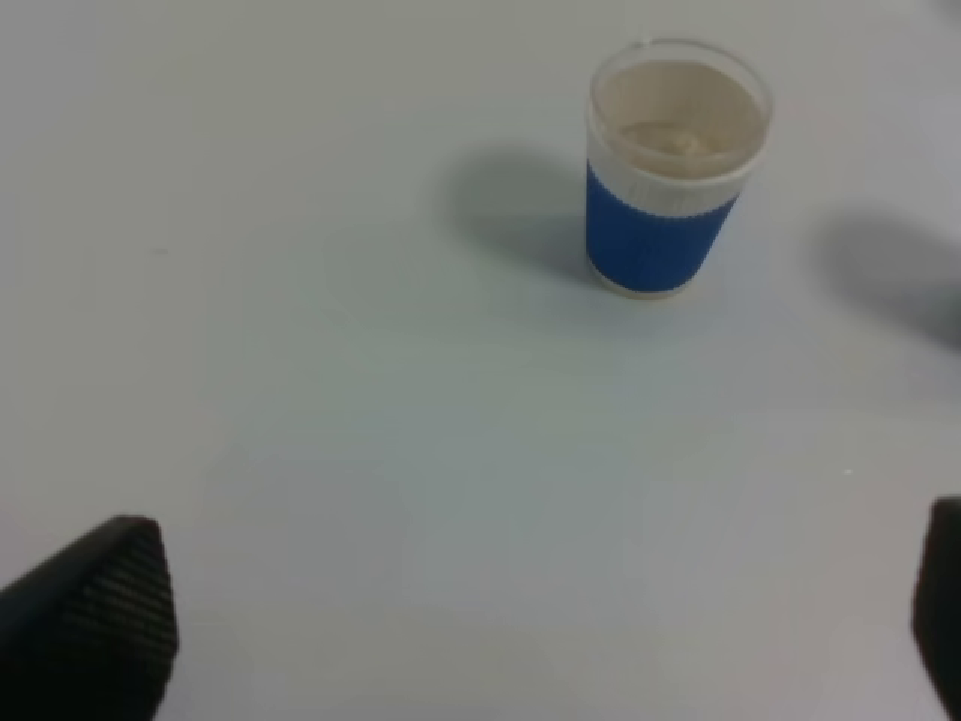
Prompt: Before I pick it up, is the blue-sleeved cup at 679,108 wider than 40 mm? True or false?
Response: true

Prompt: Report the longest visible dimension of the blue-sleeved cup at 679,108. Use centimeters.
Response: 10.8 cm or so.

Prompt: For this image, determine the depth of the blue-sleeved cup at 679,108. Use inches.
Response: Its depth is about 14.0 in.

